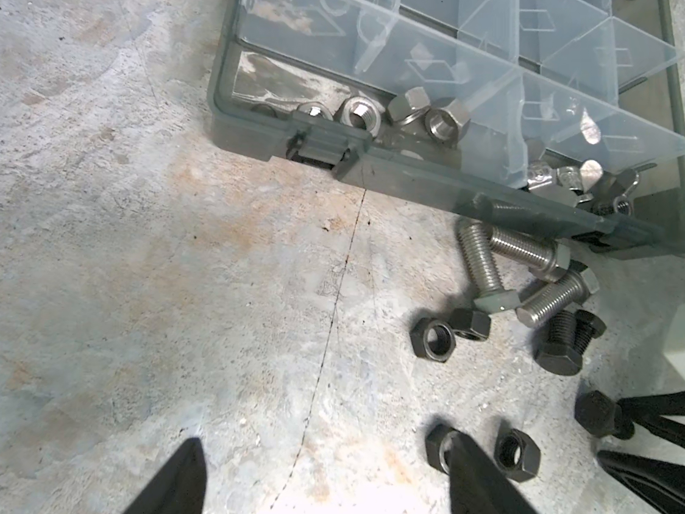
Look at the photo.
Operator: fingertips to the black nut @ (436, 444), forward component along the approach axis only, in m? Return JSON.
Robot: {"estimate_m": 0.075}
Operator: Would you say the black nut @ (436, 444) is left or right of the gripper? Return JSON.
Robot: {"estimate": "right"}
